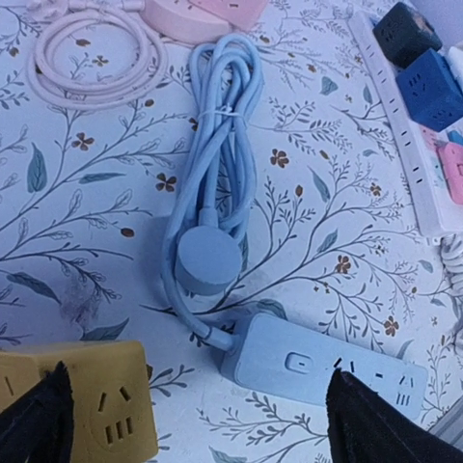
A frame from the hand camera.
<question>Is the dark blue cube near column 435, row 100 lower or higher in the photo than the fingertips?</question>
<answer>Higher</answer>
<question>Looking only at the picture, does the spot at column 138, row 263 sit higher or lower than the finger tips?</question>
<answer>Higher</answer>
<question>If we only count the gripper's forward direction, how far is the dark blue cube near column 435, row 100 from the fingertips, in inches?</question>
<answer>8.4 inches</answer>
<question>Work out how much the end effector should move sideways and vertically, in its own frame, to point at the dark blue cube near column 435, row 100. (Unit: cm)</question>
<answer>Right by 22.8 centimeters, then up by 9.2 centimeters</answer>
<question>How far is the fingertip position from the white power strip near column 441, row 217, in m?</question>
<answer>0.282 meters</answer>
